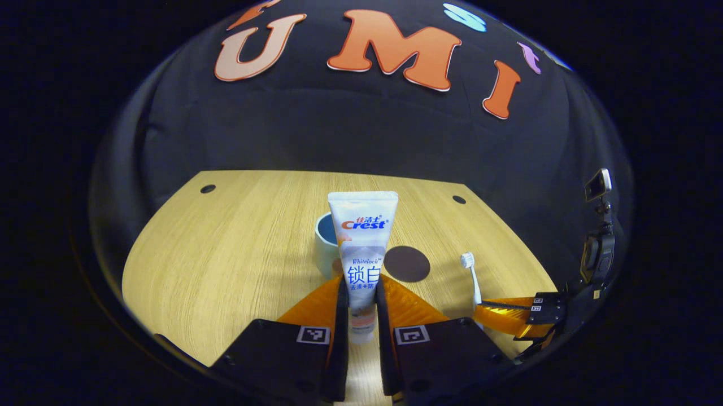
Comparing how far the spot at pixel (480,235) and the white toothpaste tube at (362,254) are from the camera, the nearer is the white toothpaste tube at (362,254).
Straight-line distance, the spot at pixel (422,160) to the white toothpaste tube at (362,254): 0.593 metres.
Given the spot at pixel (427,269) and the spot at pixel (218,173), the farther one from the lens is the spot at pixel (218,173).
